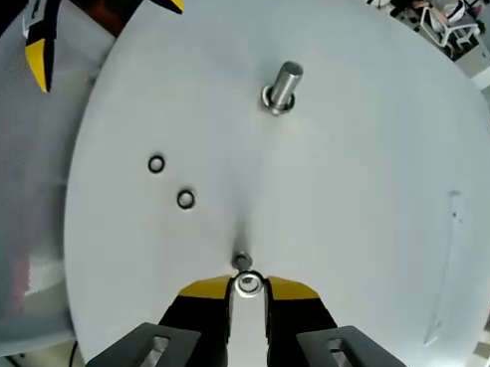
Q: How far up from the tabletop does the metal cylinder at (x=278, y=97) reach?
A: It stands 6.5 cm high.
